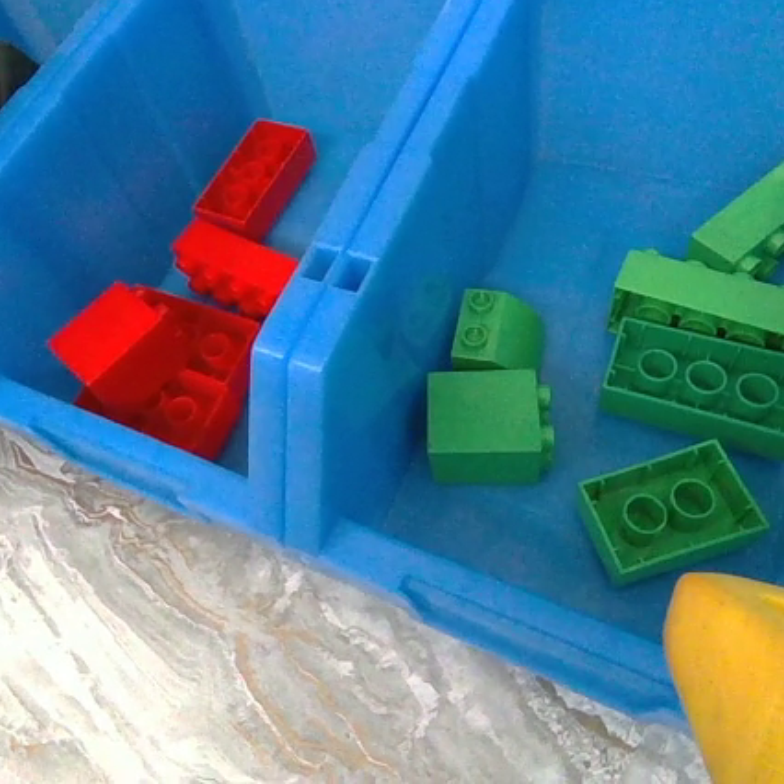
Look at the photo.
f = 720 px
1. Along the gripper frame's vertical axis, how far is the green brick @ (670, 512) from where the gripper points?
Shift 7.9 cm down.
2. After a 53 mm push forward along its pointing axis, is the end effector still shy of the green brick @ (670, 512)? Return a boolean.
True
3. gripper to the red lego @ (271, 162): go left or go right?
I'm going with left.
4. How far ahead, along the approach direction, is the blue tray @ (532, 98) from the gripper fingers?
25.2 cm.
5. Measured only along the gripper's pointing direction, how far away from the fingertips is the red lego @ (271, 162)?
Close to 30.0 cm.
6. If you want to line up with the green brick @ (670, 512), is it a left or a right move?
Right, I think.
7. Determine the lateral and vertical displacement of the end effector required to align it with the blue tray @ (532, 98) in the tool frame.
Shift 9.6 cm to the right and 3.6 cm up.
